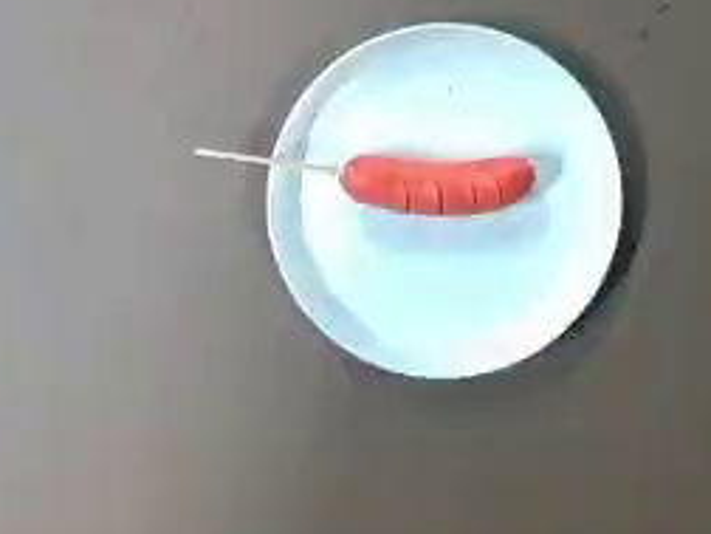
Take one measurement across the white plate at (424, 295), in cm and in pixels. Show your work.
Actual span ~ 18.5 cm
Edge pixels: (445, 24), (445, 377)
Span in the image = 377 - 24 = 353 px
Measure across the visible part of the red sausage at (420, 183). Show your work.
Actual span ~ 9.8 cm
Edge pixels: (339, 182), (531, 186)
Span in the image = sqrt((531 - 339)**2 + (186 - 182)**2) = 192 px
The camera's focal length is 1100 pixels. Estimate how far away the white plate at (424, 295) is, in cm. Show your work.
Depth = focal length * actual span / span in the image = 1100 * 18.5 / 353 = 57.6 cm
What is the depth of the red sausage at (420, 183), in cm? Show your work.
Depth = focal length * actual span / span in the image = 1100 * 9.8 / 192 = 56.1 cm
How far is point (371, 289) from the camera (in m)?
0.592
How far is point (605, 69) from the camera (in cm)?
57.0
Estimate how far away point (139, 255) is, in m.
0.596
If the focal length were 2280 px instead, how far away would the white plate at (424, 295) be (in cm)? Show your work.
Depth = focal length * actual span / span in the image = 2280 * 18.5 / 353 = 119.5 cm
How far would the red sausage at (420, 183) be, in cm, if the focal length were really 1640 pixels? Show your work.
Depth = focal length * actual span / span in the image = 1640 * 9.8 / 192 = 83.7 cm
